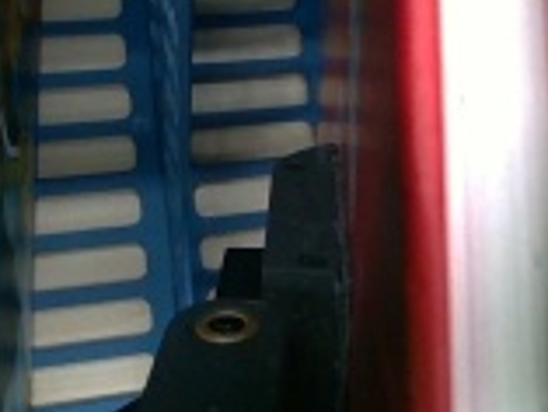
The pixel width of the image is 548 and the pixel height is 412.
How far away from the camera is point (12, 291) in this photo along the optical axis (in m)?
0.290

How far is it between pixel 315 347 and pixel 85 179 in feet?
0.884

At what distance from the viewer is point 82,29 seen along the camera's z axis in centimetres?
34.5

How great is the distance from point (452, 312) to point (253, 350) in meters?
0.030

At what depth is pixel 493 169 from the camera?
0.048 meters

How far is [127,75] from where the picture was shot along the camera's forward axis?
1.131ft

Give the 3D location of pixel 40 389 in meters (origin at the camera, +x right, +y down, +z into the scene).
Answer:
(-0.097, 0.076, 0.324)

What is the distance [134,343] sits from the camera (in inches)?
13.01

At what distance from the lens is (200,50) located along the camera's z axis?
352 millimetres

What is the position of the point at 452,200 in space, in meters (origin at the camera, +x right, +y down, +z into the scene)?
(0.011, 0.000, 0.048)

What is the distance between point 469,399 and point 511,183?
0.54 inches

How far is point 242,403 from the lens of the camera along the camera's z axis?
0.217 feet

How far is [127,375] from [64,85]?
0.130 metres

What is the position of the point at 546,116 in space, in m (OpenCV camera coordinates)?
(0.018, -0.006, 0.048)

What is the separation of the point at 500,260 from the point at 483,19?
0.016 meters

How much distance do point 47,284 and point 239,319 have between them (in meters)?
0.268

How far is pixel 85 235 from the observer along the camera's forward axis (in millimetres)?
333

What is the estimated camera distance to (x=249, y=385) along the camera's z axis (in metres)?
0.068
